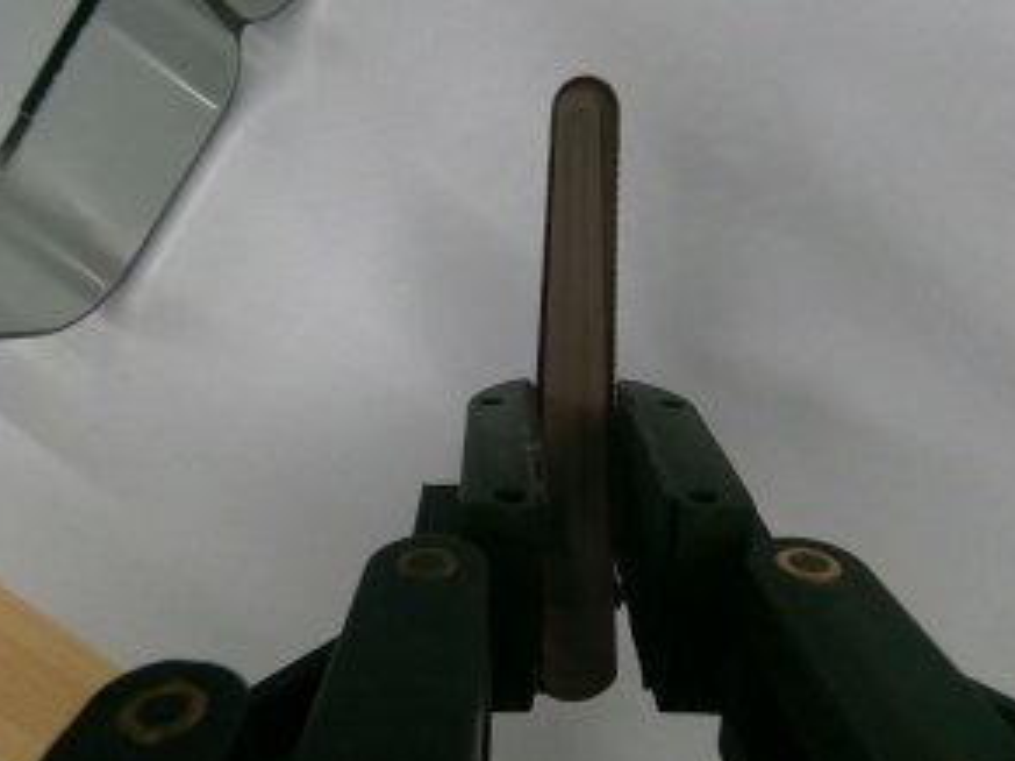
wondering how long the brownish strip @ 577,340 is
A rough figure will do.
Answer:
Looks like 0.07m.
